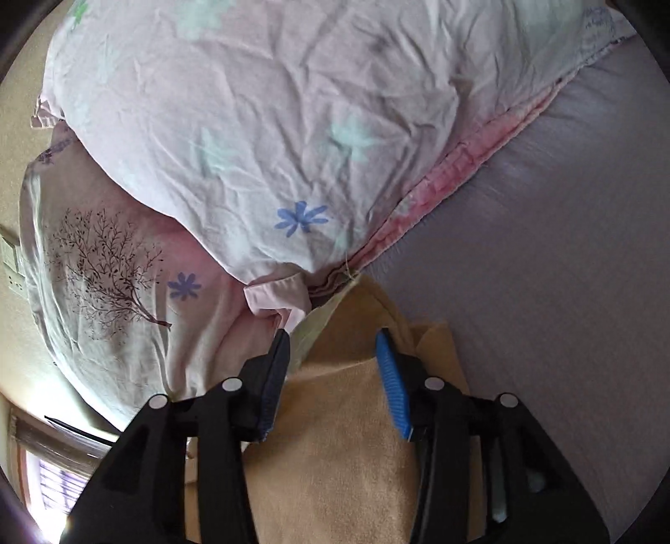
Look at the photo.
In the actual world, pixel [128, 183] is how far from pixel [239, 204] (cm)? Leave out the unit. 7.8
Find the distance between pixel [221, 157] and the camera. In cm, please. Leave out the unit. 9.3
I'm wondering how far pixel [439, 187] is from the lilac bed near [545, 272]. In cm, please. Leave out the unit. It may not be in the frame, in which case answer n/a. 7.4
